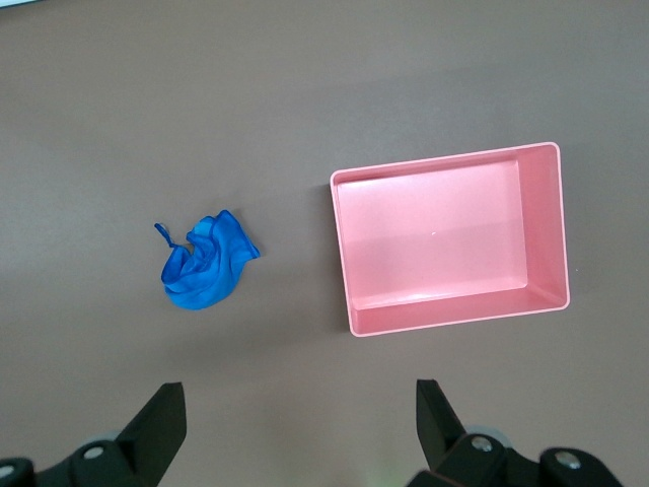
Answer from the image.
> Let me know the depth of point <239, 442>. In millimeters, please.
699mm
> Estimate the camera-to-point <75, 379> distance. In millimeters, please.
686mm
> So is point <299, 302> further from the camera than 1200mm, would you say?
no
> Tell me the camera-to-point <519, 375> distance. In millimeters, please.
680mm
